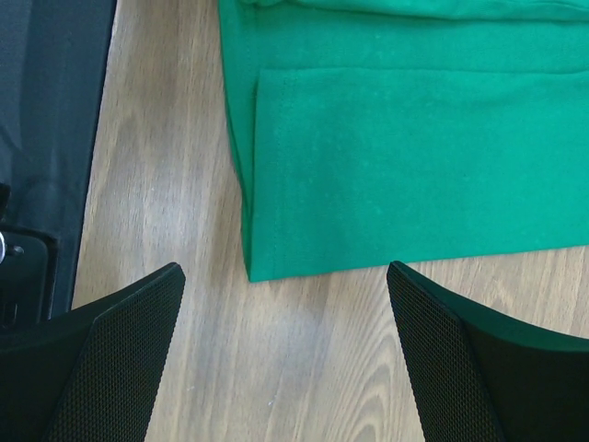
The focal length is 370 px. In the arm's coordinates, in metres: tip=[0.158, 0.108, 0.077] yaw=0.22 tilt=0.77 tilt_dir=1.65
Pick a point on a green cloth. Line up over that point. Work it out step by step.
Green cloth: at (403, 129)
Where the gripper would land: (274, 246)
Offset right in the picture ≈ 0.073 m
Offset up in the picture ≈ 0.065 m
Picture right, in the arm's axes = (cos(yaw), sin(yaw)) = (cos(0.22), sin(0.22)) = (0.976, 0.218)
Picture up, in the arm's axes = (-sin(yaw), cos(yaw)) = (-0.218, 0.976)
Move = offset right * picture right + offset up * picture up = 0.073 * (0.976, 0.218) + 0.065 * (-0.218, 0.976) = (0.057, 0.079) m
New position = tip + move = (0.158, 0.108) + (0.057, 0.079) = (0.215, 0.187) m
Length of the move = sqrt(0.057^2 + 0.079^2) = 0.097 m
Lined up to begin with (within 0.02 m)? 0.097 >= 0.02, so no
